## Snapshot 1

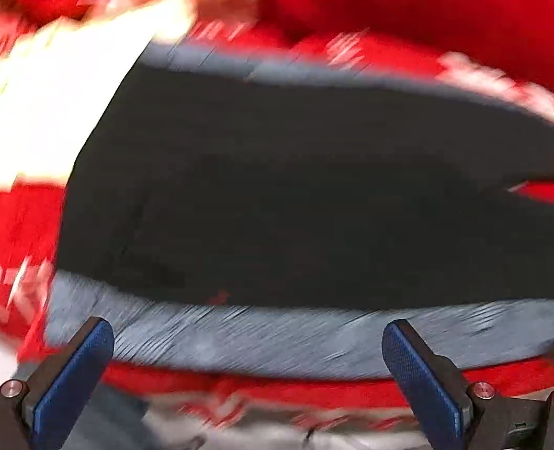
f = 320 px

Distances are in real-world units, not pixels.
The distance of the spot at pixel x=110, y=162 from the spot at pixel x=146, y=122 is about 5.8 cm.
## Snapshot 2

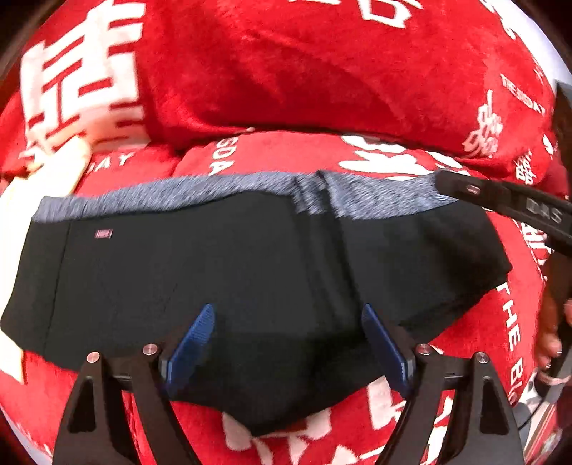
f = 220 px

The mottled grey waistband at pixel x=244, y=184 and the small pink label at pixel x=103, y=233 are 14.8 cm apart.
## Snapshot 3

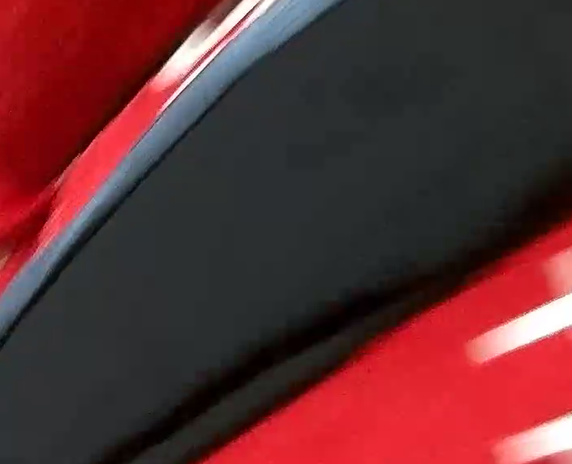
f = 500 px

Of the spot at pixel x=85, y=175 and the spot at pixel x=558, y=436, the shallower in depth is the spot at pixel x=558, y=436.
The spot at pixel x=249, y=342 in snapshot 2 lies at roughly 13.4 cm from the camera.
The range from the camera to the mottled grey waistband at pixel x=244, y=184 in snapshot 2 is 19.2 cm.
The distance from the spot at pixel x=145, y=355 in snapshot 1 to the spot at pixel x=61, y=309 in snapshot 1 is 8.7 cm.
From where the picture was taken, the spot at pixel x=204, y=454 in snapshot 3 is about 17.2 cm away.
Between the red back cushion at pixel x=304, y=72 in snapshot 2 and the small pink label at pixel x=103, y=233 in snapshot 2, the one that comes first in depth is the small pink label.
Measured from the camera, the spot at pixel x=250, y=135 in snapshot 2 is 31.1 cm away.
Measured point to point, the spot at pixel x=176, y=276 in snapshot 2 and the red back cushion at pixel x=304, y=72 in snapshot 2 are 29.5 cm apart.
